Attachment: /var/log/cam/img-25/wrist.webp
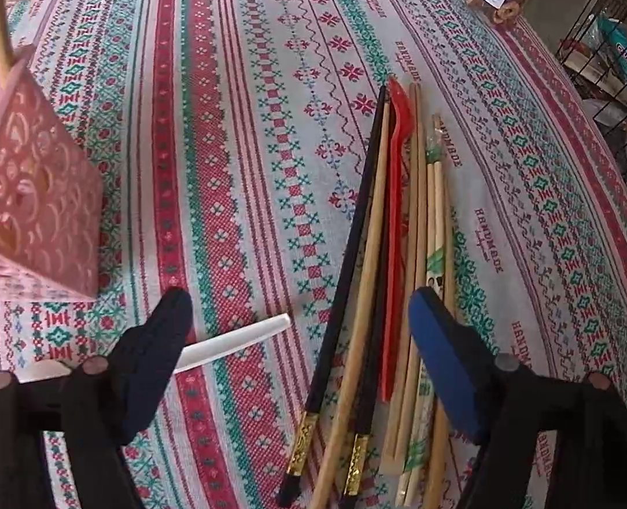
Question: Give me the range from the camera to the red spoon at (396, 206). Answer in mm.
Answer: 183 millimetres

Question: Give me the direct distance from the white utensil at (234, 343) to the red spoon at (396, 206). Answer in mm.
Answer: 106 millimetres

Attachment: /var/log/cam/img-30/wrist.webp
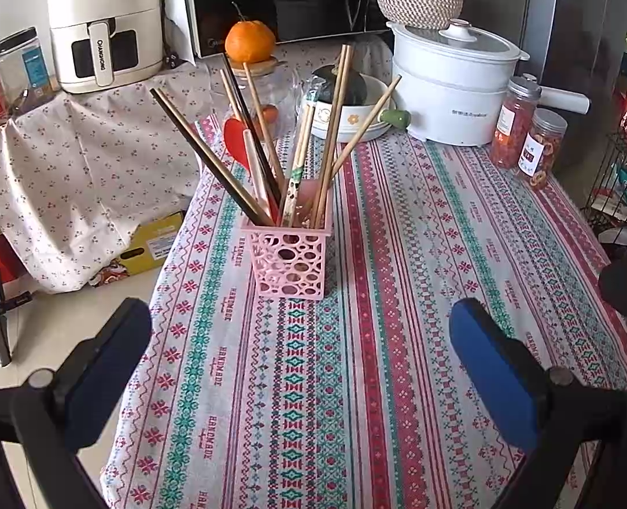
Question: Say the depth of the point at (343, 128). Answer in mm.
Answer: 521 millimetres

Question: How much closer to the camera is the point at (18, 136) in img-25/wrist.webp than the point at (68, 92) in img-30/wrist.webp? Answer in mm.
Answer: 431 millimetres

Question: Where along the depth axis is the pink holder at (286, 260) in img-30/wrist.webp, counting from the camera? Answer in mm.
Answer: 322 millimetres

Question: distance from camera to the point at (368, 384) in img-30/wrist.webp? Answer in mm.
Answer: 299 millimetres

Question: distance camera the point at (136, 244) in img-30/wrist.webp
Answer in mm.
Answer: 707 millimetres

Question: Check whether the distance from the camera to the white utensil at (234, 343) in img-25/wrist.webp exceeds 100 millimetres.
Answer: yes

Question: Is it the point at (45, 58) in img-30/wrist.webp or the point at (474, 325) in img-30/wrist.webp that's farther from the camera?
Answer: the point at (45, 58) in img-30/wrist.webp

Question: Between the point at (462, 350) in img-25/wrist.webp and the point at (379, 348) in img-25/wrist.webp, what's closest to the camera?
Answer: the point at (462, 350) in img-25/wrist.webp

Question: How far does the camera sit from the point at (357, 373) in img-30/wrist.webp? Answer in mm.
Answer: 308 millimetres

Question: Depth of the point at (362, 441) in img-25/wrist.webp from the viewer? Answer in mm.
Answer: 147 millimetres

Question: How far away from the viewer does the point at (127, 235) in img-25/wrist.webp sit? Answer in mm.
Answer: 163 millimetres

